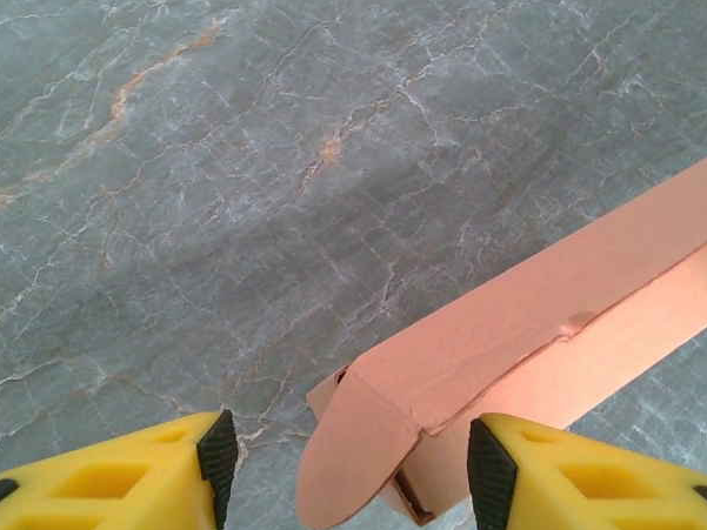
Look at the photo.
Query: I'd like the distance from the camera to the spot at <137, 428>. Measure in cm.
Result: 19.3 cm
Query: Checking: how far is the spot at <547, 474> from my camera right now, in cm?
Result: 6.6 cm
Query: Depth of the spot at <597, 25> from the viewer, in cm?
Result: 31.6 cm
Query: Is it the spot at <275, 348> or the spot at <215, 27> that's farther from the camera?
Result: The spot at <215, 27>
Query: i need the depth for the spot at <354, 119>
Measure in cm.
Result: 26.0 cm
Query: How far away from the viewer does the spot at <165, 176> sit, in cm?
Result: 23.1 cm
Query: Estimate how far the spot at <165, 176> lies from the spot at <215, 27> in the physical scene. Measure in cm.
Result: 10.1 cm
